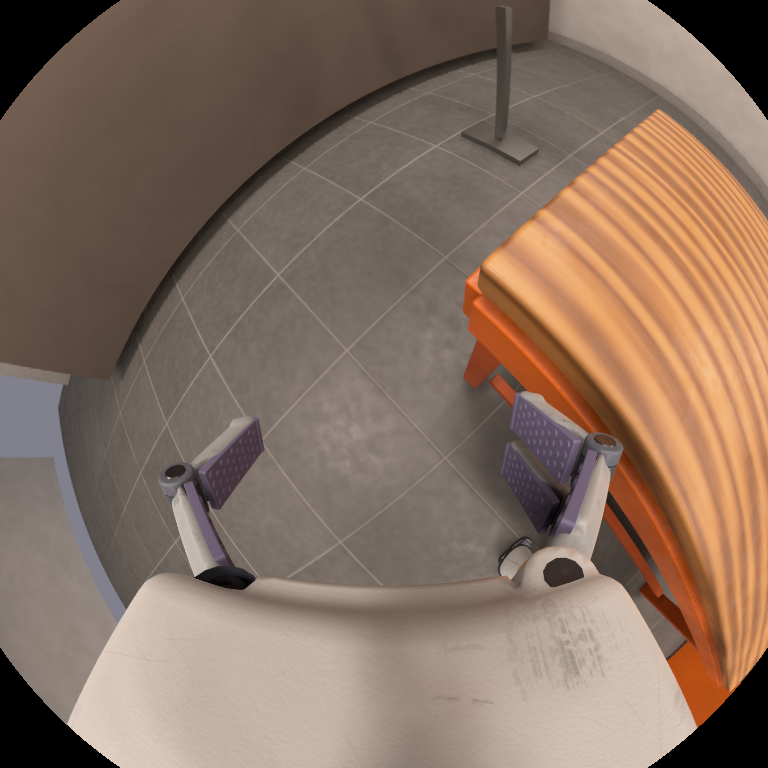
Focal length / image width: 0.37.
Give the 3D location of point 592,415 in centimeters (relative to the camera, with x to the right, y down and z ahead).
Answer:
(23.9, 3.6, 25.9)

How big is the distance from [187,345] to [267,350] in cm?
68.4

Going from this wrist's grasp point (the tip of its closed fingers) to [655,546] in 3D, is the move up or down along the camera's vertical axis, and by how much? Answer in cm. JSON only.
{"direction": "down", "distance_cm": 23.6}

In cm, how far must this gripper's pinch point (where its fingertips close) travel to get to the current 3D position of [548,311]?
20.6

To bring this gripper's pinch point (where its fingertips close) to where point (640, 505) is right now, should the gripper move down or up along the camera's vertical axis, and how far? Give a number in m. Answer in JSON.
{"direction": "down", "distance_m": 0.135}

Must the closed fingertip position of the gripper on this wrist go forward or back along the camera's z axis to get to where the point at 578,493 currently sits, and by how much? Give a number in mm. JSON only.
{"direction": "back", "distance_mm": 76}

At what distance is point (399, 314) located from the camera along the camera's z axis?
1.151 m

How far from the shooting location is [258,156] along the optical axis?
4.077 ft

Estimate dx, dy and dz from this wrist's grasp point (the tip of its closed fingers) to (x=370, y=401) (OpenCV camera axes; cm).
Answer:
(-5.5, 4.7, 101.1)

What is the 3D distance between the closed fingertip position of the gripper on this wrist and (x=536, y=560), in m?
0.095

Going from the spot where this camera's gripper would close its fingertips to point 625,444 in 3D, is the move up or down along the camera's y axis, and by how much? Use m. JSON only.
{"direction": "down", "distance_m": 0.042}

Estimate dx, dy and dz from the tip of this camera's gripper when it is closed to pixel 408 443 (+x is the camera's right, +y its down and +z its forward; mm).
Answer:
(96, 210, 958)

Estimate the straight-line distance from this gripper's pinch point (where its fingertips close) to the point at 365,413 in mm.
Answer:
1018

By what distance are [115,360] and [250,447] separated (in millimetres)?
2445

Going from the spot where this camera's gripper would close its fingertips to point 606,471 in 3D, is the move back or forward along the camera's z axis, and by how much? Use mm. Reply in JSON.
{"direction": "back", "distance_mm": 65}

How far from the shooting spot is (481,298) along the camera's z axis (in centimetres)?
30.3

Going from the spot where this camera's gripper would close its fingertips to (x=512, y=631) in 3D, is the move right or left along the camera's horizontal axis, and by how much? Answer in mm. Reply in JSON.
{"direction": "right", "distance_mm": 16}

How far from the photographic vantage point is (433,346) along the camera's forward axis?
1.105 m

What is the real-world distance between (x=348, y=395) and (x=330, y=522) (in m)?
0.572

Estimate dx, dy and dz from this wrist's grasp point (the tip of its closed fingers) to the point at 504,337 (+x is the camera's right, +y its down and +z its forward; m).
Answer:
(0.140, -0.079, 0.175)
